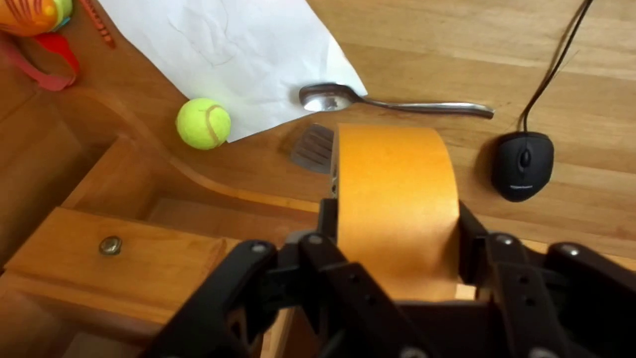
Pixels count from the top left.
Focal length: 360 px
How far from the camera would you say the wide tape roll seen at (398,184) is? Tell me briefly. 14.9 cm from the camera.
the depth at the black mouse seen at (522,166)? Tell me briefly. 39.5 cm.
What's the range from the camera to the tennis ball seen at (203,124)? Tell me briefly. Maybe 41.7 cm.
What depth would a depth sensor at the camera report for the spatula seen at (312,149)? Tell me briefly. About 45.3 cm.
In three-dimensional space, how far apart are the spatula seen at (312,149) and the black mouse seen at (522,166)? Tell me briefly. Somewhere around 23.7 cm.
depth from camera for the paper seen at (259,55)
Answer in a sentence. I'd estimate 38.2 cm.
